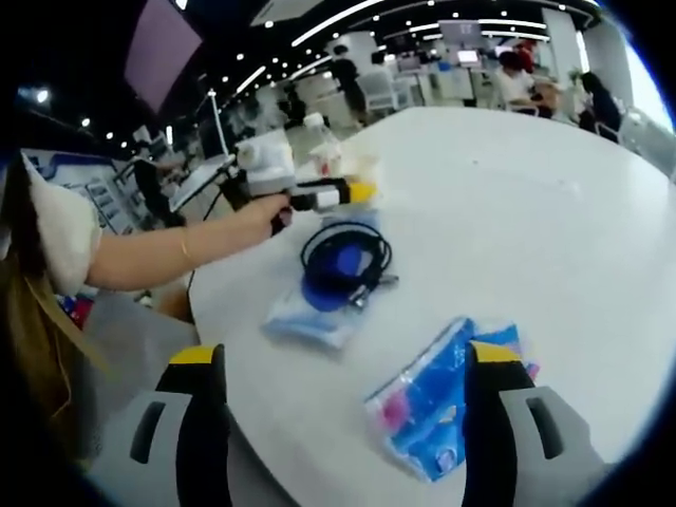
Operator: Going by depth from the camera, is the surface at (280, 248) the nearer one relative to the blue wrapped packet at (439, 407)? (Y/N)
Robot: N.
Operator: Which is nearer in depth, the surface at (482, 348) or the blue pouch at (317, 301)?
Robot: The surface at (482, 348).
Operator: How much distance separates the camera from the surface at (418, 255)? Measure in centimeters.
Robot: ~27.2 cm.
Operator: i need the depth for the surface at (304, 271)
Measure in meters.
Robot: ~0.300 m.
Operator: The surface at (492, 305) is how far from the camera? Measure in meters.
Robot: ~0.187 m.
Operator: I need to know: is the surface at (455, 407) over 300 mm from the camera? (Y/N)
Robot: N.
